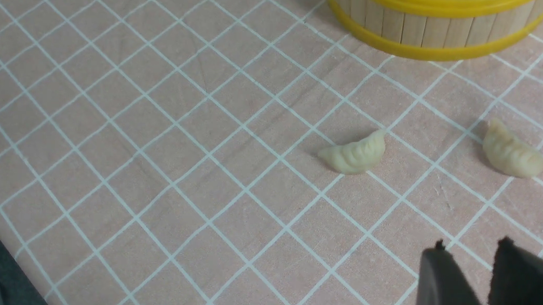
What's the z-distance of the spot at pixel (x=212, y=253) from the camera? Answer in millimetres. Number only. 363
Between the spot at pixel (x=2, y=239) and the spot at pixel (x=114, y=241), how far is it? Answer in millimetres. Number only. 99
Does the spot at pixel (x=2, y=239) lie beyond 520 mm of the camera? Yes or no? no
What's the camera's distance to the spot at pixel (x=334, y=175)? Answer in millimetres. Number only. 378
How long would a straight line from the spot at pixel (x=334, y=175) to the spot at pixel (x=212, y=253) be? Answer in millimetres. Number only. 114
